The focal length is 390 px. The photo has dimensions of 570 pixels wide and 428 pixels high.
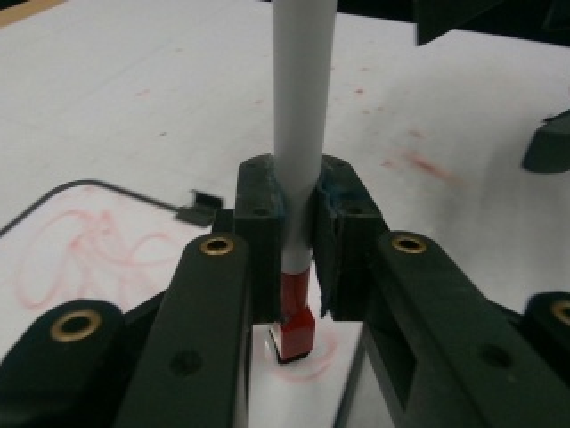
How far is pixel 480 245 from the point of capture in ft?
0.922

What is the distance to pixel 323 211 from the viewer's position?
0.099m

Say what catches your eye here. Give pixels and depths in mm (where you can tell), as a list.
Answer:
- whiteboard [70, 259]
- white marker [303, 134]: 96 mm

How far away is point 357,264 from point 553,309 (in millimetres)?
37

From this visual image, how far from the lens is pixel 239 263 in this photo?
7.2 cm

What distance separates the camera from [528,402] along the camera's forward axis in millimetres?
48

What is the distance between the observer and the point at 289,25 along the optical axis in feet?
0.273

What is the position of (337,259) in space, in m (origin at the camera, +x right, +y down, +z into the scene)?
(0.012, 0.010, 0.088)

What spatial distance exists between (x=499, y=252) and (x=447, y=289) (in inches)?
9.57

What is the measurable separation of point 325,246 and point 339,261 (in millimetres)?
11

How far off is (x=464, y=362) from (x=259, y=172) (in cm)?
7.2

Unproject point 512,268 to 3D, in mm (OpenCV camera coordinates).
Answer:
(154, 37, 266)

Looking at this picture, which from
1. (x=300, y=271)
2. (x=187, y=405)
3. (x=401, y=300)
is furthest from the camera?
(x=300, y=271)

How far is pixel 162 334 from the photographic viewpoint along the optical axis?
0.185 ft

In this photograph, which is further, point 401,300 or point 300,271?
point 300,271

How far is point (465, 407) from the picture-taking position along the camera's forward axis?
0.050 meters

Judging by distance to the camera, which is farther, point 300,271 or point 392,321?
point 300,271

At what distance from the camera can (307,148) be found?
0.322 feet
